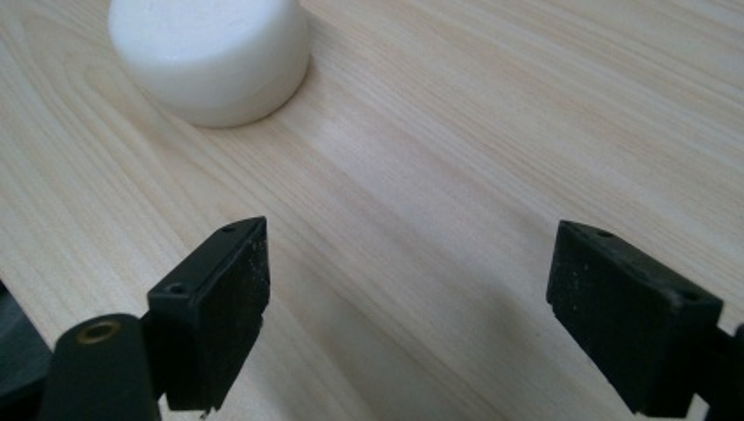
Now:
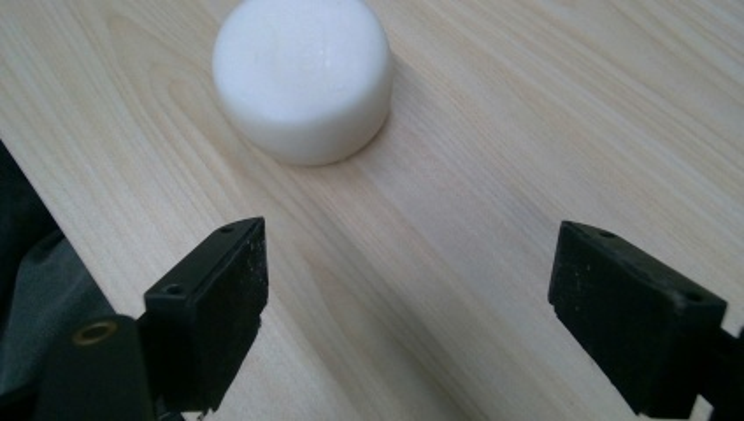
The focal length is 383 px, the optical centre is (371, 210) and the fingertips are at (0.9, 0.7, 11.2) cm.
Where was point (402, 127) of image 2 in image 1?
[327, 80]
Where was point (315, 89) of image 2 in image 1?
[212, 26]
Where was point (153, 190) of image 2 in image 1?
[66, 173]
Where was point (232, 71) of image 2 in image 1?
[125, 20]
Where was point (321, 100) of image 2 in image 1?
[218, 35]
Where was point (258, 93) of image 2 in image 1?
[153, 38]
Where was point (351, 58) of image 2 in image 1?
out of view
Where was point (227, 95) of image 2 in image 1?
[122, 46]
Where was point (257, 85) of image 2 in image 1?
[151, 30]
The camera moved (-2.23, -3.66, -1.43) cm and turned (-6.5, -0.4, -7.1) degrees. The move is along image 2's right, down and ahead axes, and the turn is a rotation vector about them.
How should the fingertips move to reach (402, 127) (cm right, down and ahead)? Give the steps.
Same point in image 1: (327, 80)
Lens distortion: small
Corrected for the turn = (327, 80) rotated by (6.5, 0.4, 7.1) degrees = (348, 25)
Disparity in y = 25 - 127 = -102 px
Pixels from centre = 25 - 210 = -185 px
Depth = (focal length * move down - pixels from centre * move ahead) / disparity = (383 * (-3.66) - (-185) * (-1.43)) / (-102) = (-1401.78 - 264.55) / (-102) = -1666.33 / (-102) = 16.3 cm
Right of the camera = (x - centre x) * depth / focal length = (402 - 371) * 16.3 / 383 = 1.3 cm
Down from the camera = (y - centre y) * depth / focal length = (127 - 210) * 16.3 / 383 = -3.5 cm
From the fingertips = (right, down, depth) - fingertips = (1.3, -3.5, 16.3) - (0.9, 0.7, 11.2) = (0.4, -4.2, 5.1) cm
Between the fingers? no
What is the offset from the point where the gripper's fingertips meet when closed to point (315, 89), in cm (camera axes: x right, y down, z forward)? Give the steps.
Same point in image 1: (212, 26)
Lens distortion: small
Corrected for the turn = (212, 26) rotated by (6.5, 0.4, 7.1) degrees = (233, -50)
Disparity in y = -50 - 89 = -139 px
Pixels from centre = -50 - 210 = -260 px
Depth = (focal length * move down - pixels from centre * move ahead) / disparity = (383 * (-3.66) - (-260) * (-1.43)) / (-139) = (-1401.78 - 371.8) / (-139) = -1773.58 / (-139) = 12.8 cm
Right of the camera = (x - centre x) * depth / focal length = (315 - 371) * 12.8 / 383 = -1.9 cm
Down from the camera = (y - centre y) * depth / focal length = (89 - 210) * 12.8 / 383 = -4.0 cm
From the fingertips = (right, down, depth) - fingertips = (-1.9, -4.0, 12.8) - (0.9, 0.7, 11.2) = (-2.8, -4.7, 1.6) cm
Between the fingers? no
